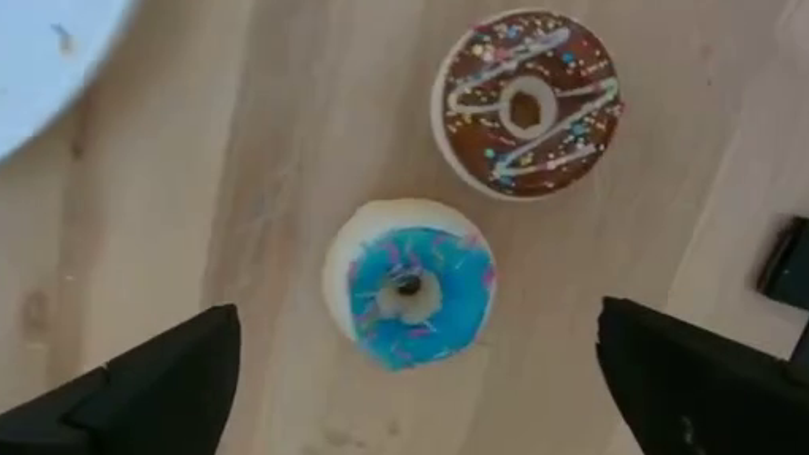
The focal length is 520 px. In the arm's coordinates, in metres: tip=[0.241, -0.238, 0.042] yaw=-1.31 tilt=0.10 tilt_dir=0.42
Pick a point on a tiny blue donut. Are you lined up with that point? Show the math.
Tiny blue donut: pixel (408, 282)
Going straight down, the gripper lands at: (407, 268)
Error right in the image: about 0.001 m
Error up in the image: about -0.005 m
Image right, in the arm's axes = (cos(yaw), sin(yaw)) = (cos(-1.31), sin(-1.31)) = (0.258, -0.966)
Image up, in the arm's axes = (-sin(yaw), cos(yaw)) = (0.966, 0.258)
Move = error right * image right + error up * image up = 0.001 * (0.258, -0.966) + (-0.005) * (0.966, 0.258) = (-0.005, -0.002) m
New position = tip + move = (0.241, -0.238) + (-0.005, -0.002) = (0.236, -0.240) m
Length of the move = sqrt((-0.005)^2 + (-0.002)^2) = 0.005 m
Lined up (within 0.02 m)? 0.005 < 0.02, so yes
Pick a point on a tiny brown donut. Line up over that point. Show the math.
Tiny brown donut: pixel (527, 102)
Going straight down, the gripper lands at: (407, 268)
Error right in the image: about 0.030 m
Error up in the image: about 0.043 m
Image right, in the arm's axes = (cos(yaw), sin(yaw)) = (cos(-1.31), sin(-1.31)) = (0.258, -0.966)
Image up, in the arm's axes = (-sin(yaw), cos(yaw)) = (0.966, 0.258)
Move = error right * image right + error up * image up = 0.030 * (0.258, -0.966) + 0.043 * (0.966, 0.258) = (0.049, -0.018) m
New position = tip + move = (0.241, -0.238) + (0.049, -0.018) = (0.290, -0.256) m
Length of the move = sqrt(0.049^2 + (-0.018)^2) = 0.052 m
Already lined up (within 0.02 m)? 0.052 >= 0.02, so no
